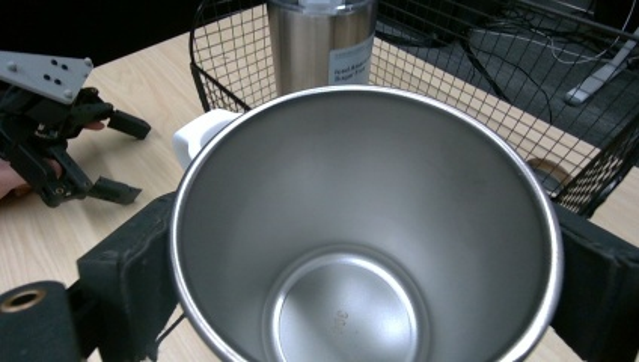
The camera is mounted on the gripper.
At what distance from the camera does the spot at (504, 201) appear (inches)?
Around 3.1 inches.
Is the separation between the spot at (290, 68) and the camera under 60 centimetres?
Yes.
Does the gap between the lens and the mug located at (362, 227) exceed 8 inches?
No.
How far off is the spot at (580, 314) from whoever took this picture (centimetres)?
Around 6.5 centimetres.
